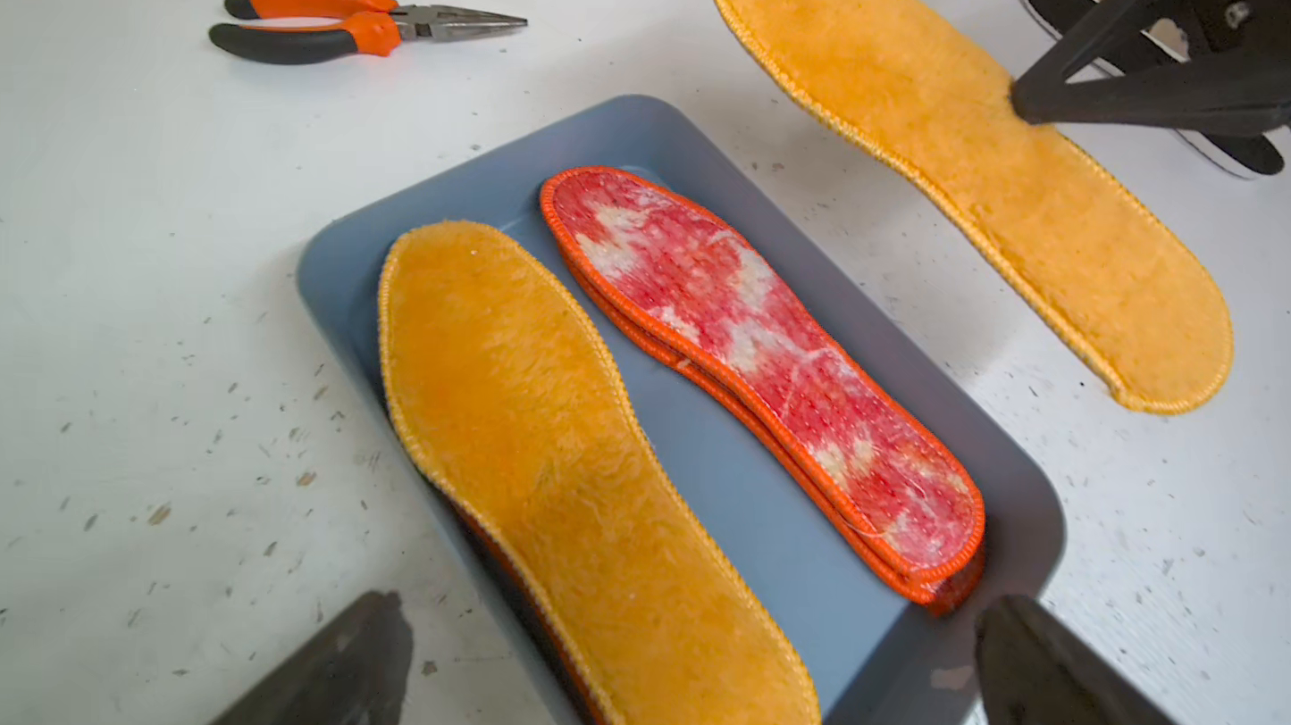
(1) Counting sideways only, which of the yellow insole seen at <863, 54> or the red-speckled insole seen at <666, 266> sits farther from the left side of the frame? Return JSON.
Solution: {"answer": "the yellow insole"}
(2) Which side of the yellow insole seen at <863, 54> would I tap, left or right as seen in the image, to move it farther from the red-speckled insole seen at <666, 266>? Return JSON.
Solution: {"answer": "left"}
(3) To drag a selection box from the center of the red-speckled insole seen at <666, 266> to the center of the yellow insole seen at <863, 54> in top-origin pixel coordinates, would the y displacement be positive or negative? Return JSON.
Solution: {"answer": "negative"}
